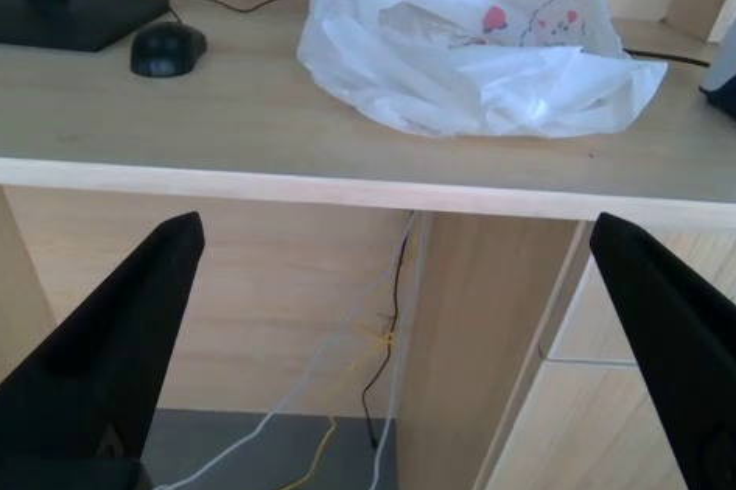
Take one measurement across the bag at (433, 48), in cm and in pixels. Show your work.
Real span: about 23.8 cm
Endpoints: (299, 48), (621, 48)
Apparent span = 621 - 299 = 322 px
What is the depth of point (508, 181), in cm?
29.8
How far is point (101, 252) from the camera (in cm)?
87.3
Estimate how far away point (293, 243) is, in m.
0.848
